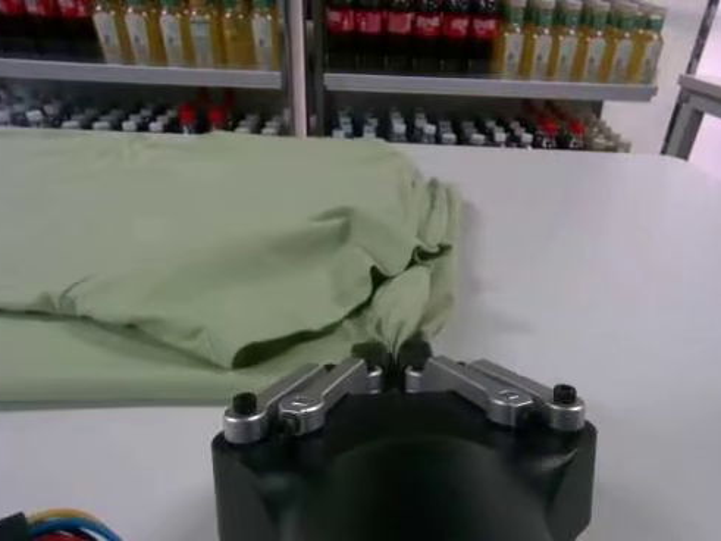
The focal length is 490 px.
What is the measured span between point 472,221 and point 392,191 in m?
0.067

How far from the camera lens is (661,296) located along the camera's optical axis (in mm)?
292

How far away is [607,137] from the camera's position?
1.336 meters

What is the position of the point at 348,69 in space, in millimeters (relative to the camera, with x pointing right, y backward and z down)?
(-27, -1226, -499)

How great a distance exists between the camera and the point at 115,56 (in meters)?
1.232

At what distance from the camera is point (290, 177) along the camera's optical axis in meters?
0.423

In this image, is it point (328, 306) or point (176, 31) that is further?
point (176, 31)

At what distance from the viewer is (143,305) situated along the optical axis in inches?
10.02

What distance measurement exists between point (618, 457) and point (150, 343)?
22.1 centimetres

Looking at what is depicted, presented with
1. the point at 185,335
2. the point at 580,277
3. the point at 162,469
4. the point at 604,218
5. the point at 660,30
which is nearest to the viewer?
the point at 162,469

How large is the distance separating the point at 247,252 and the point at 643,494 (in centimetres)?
22.6

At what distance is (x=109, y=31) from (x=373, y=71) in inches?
24.68

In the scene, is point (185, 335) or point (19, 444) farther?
point (185, 335)

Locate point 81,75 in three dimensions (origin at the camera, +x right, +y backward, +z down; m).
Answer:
(-0.659, -1.224, -0.462)

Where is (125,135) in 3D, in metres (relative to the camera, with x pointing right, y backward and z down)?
(-0.231, -0.506, -0.133)

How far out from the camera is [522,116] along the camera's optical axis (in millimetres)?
1471

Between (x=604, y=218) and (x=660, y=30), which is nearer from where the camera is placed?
(x=604, y=218)

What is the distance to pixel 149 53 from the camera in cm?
122.7

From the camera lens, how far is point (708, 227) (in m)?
0.373

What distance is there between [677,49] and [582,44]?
33.7 centimetres

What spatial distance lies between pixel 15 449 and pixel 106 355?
51mm

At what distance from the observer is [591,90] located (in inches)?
47.71

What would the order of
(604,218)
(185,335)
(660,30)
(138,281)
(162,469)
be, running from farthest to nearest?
(660,30) > (604,218) > (138,281) > (185,335) > (162,469)
